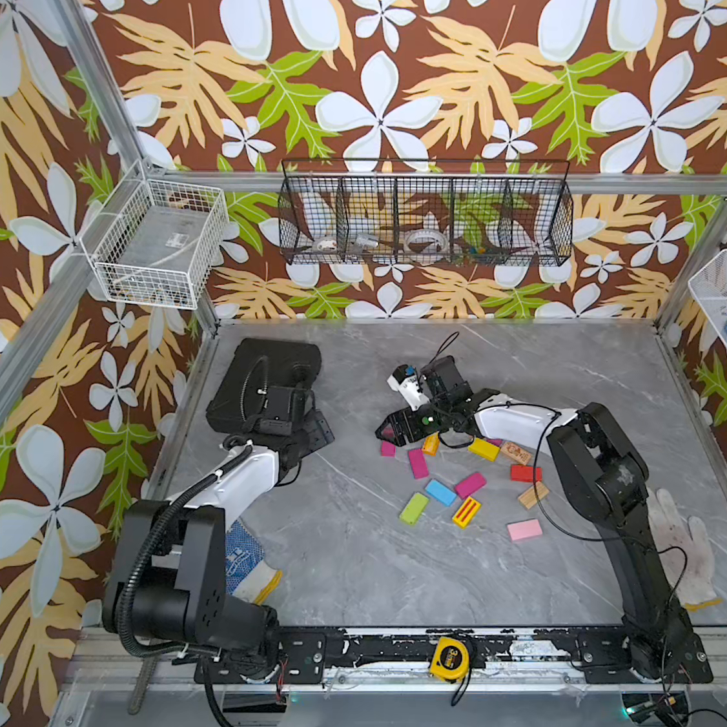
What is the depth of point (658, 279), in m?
1.167
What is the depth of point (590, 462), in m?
0.585
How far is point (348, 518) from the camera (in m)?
0.902
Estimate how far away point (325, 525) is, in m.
0.895
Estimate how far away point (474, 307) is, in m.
1.231
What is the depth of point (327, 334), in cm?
120.8
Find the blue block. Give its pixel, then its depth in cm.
(444, 494), 92.2 cm
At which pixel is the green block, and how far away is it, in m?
(410, 514), 0.902 m
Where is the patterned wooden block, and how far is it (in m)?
(509, 450), 0.977 m
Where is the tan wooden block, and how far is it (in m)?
(528, 498), 0.921 m
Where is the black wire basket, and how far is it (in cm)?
(372, 212), 99.0 cm
